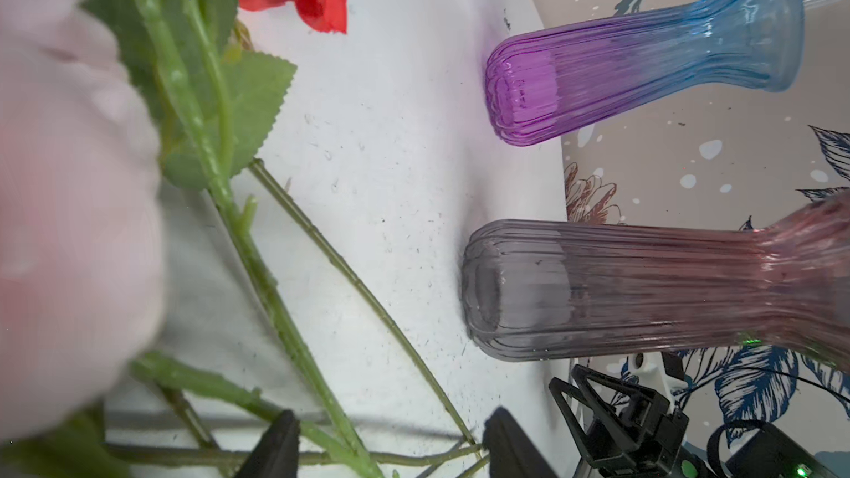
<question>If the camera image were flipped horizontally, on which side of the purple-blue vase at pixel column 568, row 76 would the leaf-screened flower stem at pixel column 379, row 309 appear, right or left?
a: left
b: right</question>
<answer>b: right</answer>
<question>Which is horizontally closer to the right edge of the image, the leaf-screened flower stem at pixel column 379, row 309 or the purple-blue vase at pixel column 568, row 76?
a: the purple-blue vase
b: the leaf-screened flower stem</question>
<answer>a: the purple-blue vase</answer>
